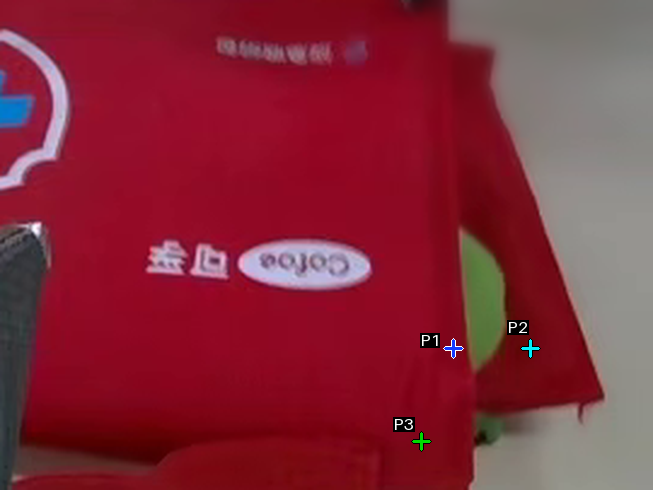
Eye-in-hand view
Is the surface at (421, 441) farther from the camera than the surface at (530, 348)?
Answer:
no
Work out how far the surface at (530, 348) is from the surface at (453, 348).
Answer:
~3.9 centimeters
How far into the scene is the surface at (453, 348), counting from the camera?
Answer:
Close to 20.6 centimeters.
